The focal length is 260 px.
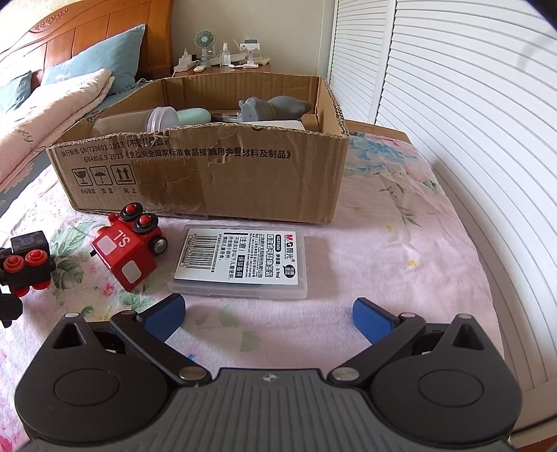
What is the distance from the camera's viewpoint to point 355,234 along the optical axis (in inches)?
7.65

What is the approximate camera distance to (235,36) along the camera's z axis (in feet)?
3.531

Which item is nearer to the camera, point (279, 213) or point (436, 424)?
point (436, 424)

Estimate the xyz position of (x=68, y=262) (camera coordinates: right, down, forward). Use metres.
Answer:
(-0.168, 0.021, 0.169)

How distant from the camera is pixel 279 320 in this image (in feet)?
0.478

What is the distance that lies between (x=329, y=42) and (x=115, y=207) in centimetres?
144.1

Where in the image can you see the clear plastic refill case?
(240, 261)

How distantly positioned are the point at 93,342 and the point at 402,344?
0.314ft

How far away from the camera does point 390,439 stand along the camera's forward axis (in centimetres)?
3.4

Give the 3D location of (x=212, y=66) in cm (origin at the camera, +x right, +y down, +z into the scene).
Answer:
(-28.7, -87.1, 108.1)

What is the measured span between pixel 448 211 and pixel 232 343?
23.7cm

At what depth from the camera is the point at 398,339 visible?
72mm

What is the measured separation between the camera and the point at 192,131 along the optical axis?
14.7cm

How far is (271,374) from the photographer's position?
0.186 feet

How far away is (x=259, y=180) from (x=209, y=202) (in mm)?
44

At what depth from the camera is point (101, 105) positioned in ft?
2.558

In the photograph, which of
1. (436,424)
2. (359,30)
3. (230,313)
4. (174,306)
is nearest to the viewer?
(436,424)

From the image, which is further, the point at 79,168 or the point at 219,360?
the point at 79,168
